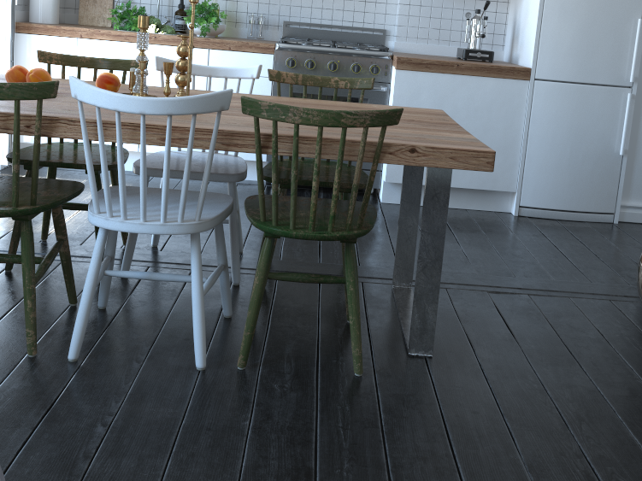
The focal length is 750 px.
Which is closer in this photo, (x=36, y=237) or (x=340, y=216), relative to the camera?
(x=340, y=216)

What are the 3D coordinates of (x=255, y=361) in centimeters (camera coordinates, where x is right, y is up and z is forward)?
(-20, -37, 241)

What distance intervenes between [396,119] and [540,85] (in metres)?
2.40

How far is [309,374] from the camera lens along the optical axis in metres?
2.36

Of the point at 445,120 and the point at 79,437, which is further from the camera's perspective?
the point at 445,120

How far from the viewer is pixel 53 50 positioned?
451cm

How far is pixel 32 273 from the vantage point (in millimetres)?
2305

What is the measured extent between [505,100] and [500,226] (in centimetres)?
74

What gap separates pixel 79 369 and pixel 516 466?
1.24m

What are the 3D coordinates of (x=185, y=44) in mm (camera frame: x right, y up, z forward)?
(-491, 705, 2672)

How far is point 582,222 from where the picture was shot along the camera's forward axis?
4.43 metres

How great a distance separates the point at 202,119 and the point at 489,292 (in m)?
1.47

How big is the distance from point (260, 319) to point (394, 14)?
2.92 m

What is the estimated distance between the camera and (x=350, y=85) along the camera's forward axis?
3.21m

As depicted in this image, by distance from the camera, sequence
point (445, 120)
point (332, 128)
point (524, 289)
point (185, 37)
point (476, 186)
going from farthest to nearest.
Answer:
point (476, 186), point (524, 289), point (445, 120), point (185, 37), point (332, 128)

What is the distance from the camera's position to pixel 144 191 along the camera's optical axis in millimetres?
2143

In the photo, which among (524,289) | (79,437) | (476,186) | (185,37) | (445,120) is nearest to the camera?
(79,437)

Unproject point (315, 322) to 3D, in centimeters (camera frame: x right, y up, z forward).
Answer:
(-2, -28, 273)

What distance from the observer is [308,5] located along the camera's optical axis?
491 cm

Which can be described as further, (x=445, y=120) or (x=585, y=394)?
(x=445, y=120)

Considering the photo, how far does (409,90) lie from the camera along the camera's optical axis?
424 centimetres

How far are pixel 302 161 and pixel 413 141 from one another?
3.49ft

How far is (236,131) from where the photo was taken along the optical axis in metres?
2.17
